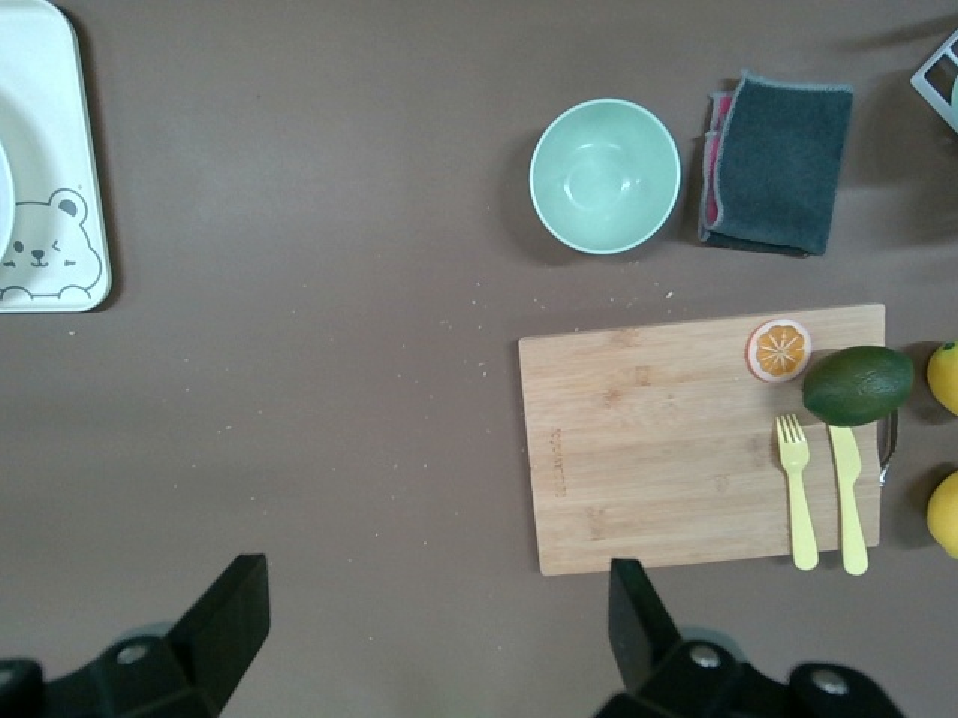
If I wanted my jaws lined up with the blue bowl near (603, 172), how far would I slide sideways?
11.9 cm to the right.
What is the forward (approach-axis) distance from the jaw tips to the wooden cutting board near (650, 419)?
37.1 cm.
In which lateral direction, left or right, does the wooden cutting board sit relative to the gripper?
Right.
Tell me the distance from the viewpoint to the blue bowl near (603, 172).
49.9 cm.
